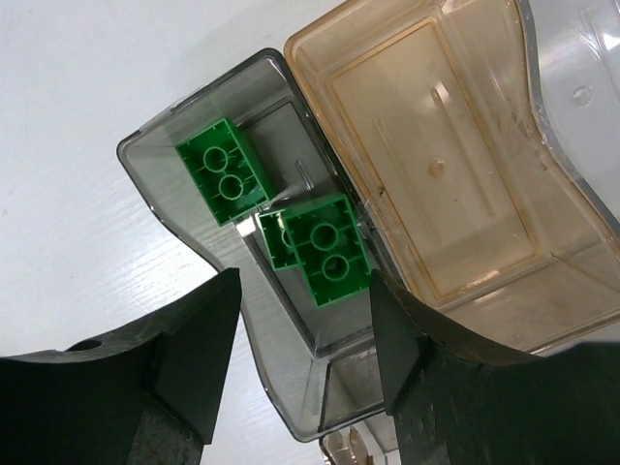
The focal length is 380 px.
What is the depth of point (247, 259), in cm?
22.9
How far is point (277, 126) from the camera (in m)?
0.21
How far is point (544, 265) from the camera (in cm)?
21.1
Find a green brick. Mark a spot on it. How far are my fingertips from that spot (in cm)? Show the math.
Where the fingertips would meet: pixel (303, 278), depth: about 14.9 cm
Green brick: pixel (220, 160), depth: about 20.2 cm
Forward = object depth - fingertip depth = 20.2 - 14.9 = 5.3 cm
Right of the fingertips: about -4.6 cm
Down from the fingertips: about -5.6 cm
Total distance = sqrt(forward^2 + right^2 + down^2) = sqrt(5.3^2 + (-4.6)^2 + (-5.6)^2) = 9.0 cm
